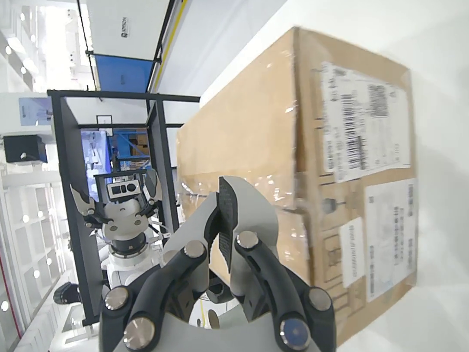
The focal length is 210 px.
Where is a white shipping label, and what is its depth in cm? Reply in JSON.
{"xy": [366, 126], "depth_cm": 17.3}
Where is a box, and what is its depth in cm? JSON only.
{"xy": [314, 122], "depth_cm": 14.5}
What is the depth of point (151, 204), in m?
0.345
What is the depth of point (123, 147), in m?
3.200
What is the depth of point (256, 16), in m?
1.331
